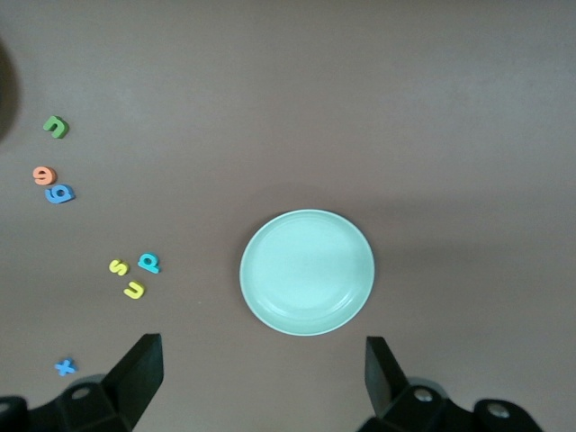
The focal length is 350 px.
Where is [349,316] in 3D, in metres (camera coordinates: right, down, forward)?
(0.091, 0.151, 0.530)

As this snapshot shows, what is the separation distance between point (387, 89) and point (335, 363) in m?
0.434

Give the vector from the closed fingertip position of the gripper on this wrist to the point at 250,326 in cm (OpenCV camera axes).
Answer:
(-5.2, 11.4, 39.0)

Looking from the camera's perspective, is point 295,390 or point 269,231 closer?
point 269,231

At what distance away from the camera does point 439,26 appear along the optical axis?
0.472 metres

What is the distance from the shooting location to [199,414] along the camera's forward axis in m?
0.584

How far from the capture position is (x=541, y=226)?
21.19 inches

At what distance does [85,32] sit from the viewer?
0.455m

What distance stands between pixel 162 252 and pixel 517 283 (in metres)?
0.561

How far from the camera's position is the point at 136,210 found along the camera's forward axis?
19.95 inches

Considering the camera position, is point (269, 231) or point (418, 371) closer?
point (269, 231)

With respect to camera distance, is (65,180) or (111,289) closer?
(65,180)

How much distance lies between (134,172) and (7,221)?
0.663 ft

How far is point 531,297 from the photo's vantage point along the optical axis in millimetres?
563

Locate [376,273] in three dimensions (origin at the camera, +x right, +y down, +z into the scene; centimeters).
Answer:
(13.5, 8.7, 54.3)

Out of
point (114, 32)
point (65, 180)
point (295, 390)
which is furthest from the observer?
point (295, 390)

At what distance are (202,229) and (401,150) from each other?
314mm

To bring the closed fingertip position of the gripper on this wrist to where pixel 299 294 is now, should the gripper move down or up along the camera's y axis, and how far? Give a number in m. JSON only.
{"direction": "down", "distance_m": 0.060}

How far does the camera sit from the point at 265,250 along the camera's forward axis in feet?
1.711

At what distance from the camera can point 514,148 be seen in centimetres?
51.1

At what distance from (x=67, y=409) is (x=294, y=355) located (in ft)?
1.654

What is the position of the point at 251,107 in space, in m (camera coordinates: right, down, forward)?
(-0.054, -0.153, 0.483)

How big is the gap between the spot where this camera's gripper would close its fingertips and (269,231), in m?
0.351

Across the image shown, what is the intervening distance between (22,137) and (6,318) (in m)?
0.280

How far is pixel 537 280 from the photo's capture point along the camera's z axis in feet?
1.827

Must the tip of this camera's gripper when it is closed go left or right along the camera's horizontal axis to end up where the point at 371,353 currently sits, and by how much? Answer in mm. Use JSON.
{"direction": "right", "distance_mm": 43}

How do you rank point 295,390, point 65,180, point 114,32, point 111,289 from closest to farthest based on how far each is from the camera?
point 114,32 < point 65,180 < point 111,289 < point 295,390
